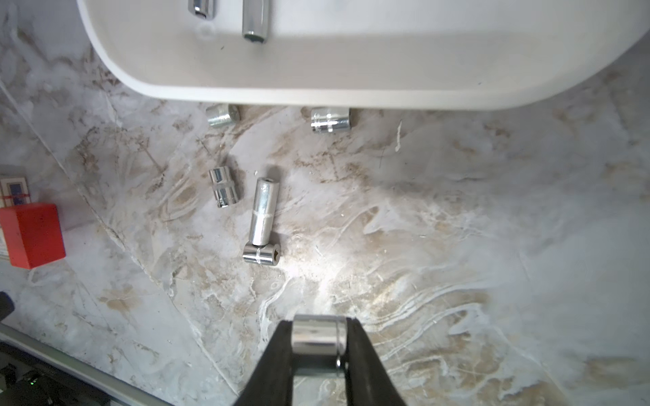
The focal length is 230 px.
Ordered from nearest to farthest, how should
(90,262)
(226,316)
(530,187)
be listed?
(530,187)
(226,316)
(90,262)

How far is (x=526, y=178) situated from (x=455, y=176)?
0.041 metres

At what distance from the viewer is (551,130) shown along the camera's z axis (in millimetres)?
135

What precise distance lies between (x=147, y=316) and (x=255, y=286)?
141 mm

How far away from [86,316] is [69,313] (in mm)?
30

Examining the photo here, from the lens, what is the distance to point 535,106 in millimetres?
135

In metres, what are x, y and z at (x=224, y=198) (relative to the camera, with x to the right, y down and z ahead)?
(-0.075, -0.002, 0.180)

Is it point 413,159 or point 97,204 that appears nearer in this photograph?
point 413,159

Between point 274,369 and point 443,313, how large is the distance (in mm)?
150

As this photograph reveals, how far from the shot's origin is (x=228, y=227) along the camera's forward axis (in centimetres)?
20.1

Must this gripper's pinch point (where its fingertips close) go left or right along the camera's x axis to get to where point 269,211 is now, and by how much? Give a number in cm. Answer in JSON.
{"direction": "left", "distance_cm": 4.0}

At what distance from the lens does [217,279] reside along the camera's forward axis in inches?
8.41

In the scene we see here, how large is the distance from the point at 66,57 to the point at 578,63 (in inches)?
14.04

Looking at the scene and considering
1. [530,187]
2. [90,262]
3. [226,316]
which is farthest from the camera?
[90,262]

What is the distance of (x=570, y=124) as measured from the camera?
132 mm

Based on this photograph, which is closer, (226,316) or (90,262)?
(226,316)

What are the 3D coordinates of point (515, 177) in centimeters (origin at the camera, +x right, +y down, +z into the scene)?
(12.3, -1.4, 14.3)

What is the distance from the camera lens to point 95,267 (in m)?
0.251

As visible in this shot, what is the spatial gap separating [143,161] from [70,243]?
14.6 cm

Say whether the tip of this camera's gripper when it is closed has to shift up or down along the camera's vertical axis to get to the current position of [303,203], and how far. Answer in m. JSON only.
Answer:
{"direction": "up", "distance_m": 0.049}

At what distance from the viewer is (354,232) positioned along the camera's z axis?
0.174m

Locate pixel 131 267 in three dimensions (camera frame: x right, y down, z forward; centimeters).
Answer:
(-19.7, 6.4, 23.8)

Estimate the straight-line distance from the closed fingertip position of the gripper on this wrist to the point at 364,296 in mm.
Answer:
95

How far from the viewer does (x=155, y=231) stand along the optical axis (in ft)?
0.727

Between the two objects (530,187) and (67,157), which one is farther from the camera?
(67,157)

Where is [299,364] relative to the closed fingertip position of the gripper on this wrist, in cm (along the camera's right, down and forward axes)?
(-0.8, 0.1, -1.7)

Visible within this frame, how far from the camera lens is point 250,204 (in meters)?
0.191
